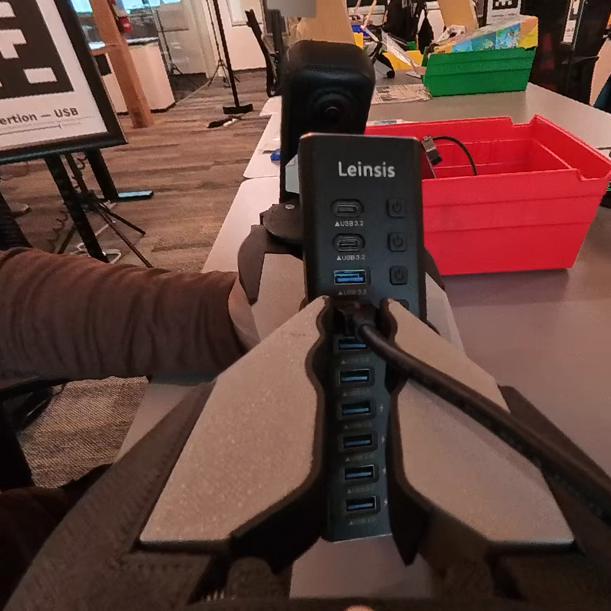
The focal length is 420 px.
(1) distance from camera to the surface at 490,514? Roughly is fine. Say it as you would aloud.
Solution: Six centimetres
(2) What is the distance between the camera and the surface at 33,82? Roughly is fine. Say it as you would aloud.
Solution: Seventy-seven centimetres
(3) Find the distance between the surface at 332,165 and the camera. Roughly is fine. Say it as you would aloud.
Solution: Sixteen centimetres
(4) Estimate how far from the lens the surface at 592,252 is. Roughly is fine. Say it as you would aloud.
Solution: Forty-two centimetres
